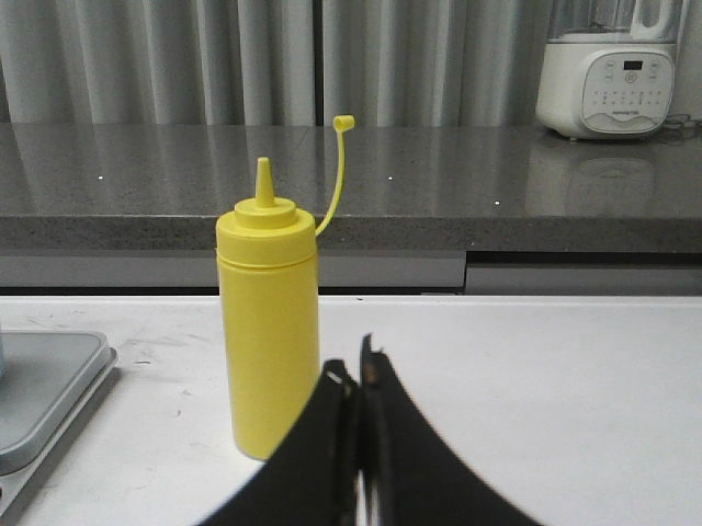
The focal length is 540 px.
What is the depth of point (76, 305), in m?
0.585
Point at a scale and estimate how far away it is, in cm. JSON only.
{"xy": [55, 375], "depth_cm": 40.0}
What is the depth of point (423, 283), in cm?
61.0
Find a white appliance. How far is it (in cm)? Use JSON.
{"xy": [608, 71], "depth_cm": 87.5}
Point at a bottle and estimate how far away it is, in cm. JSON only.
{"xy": [267, 236], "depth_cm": 31.1}
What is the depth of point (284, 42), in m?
1.125
